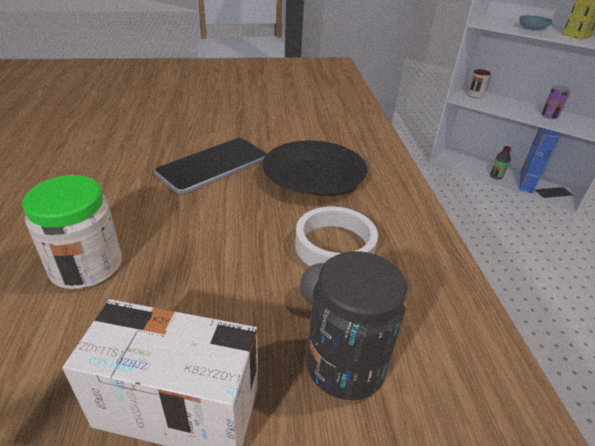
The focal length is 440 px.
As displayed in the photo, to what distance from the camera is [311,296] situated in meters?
0.419

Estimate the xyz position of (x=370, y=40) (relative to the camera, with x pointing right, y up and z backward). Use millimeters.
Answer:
(343, 862, -2094)

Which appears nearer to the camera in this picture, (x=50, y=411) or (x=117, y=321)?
(x=117, y=321)

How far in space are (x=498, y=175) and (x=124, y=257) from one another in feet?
6.506

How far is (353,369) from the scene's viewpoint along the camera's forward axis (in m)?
0.332

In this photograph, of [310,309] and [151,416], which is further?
[310,309]

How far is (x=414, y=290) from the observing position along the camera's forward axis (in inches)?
18.40

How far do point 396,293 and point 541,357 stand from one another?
4.154ft

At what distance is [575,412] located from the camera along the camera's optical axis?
120.7 cm

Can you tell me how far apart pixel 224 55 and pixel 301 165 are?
154.4 centimetres

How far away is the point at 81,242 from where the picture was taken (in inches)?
15.98

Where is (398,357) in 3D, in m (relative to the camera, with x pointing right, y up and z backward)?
(0.091, -0.121, -0.401)

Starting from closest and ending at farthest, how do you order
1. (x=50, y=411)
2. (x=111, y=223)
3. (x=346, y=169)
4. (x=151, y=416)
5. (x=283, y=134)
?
1. (x=151, y=416)
2. (x=50, y=411)
3. (x=111, y=223)
4. (x=346, y=169)
5. (x=283, y=134)

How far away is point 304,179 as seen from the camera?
0.621m

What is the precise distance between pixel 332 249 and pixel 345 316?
212 mm

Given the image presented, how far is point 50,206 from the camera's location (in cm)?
39.1

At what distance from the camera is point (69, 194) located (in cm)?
40.8
